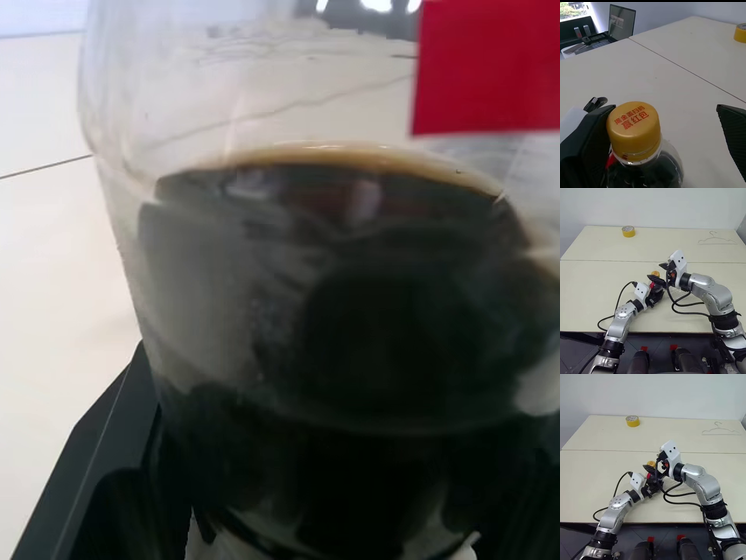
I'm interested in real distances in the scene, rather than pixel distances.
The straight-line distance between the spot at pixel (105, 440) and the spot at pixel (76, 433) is 0.5 cm.
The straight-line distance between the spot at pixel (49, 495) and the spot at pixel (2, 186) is 22.5 cm.
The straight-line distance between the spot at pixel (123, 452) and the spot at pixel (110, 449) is 0.2 cm.
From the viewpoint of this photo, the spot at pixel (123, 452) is 6.2 cm away.
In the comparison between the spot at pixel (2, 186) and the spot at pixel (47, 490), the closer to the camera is the spot at pixel (47, 490).
